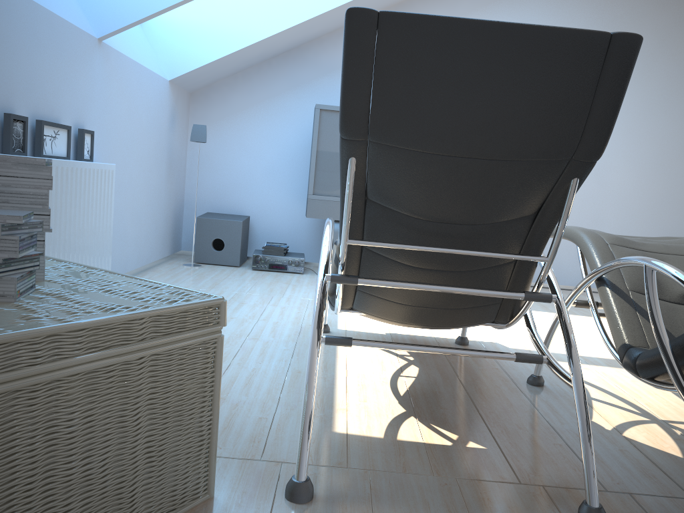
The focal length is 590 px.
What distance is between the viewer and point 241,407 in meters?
2.08

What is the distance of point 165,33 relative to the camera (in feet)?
15.5

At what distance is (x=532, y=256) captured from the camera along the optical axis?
5.99 ft

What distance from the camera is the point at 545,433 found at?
6.87 ft

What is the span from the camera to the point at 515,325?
3841mm

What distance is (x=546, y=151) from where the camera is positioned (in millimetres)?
1606

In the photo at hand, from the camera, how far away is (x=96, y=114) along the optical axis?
11.4ft

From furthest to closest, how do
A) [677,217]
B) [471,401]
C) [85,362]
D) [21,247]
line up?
[677,217] > [471,401] > [21,247] > [85,362]

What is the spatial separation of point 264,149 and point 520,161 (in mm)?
4141

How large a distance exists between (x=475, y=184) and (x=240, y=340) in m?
1.62

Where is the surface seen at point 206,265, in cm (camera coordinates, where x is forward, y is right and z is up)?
(513, -118, -8)

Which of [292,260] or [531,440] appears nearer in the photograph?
[531,440]

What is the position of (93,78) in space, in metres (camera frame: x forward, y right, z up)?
(3.39, -1.42, 1.02)

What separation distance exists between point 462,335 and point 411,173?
1.72 metres

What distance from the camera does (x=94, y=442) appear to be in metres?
1.17

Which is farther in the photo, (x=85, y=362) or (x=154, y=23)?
(x=154, y=23)

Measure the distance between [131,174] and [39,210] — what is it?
2.89 metres

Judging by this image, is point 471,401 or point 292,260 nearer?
point 471,401

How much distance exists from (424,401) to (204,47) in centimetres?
361

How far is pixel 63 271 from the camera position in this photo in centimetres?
157

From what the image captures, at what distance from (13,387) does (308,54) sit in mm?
4892

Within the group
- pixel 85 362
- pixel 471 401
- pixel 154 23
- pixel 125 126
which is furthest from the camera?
pixel 154 23

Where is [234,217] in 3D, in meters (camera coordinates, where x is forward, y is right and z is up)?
(5.33, -0.96, 0.35)
